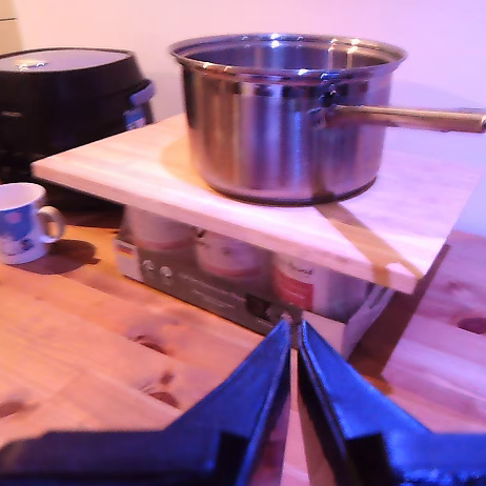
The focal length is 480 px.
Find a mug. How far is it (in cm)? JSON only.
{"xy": [13, 211], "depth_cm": 57.8}
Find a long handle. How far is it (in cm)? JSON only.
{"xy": [464, 120], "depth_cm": 28.0}
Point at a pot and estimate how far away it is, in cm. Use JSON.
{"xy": [286, 118], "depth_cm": 40.8}
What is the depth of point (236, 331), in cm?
50.4
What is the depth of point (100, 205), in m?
0.740
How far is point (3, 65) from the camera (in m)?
0.647
